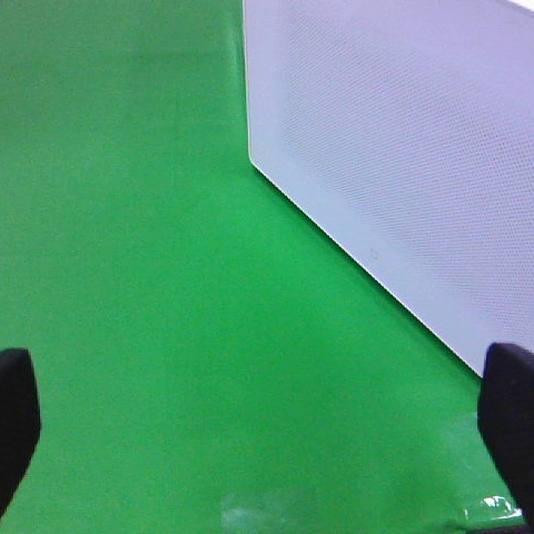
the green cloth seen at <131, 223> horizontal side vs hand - left
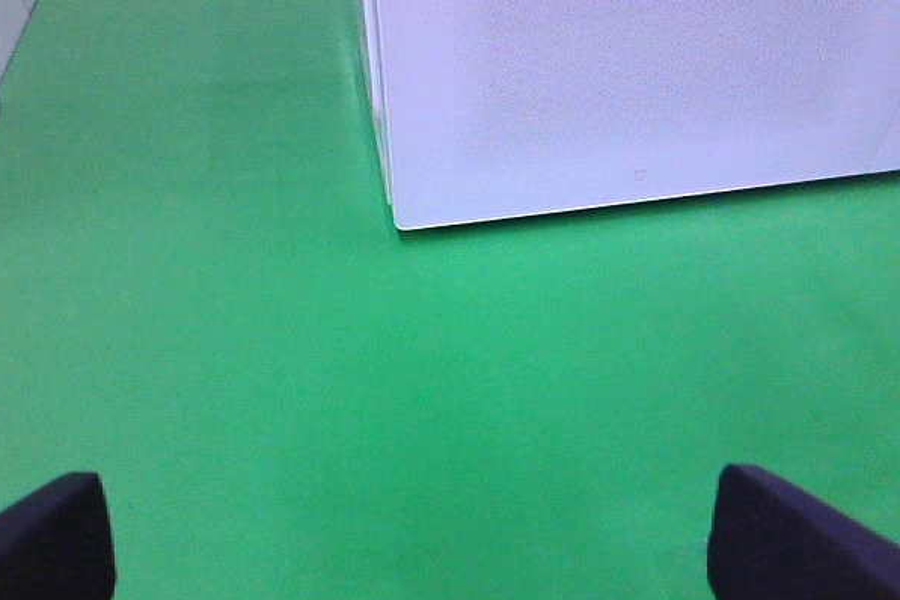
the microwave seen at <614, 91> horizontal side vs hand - right
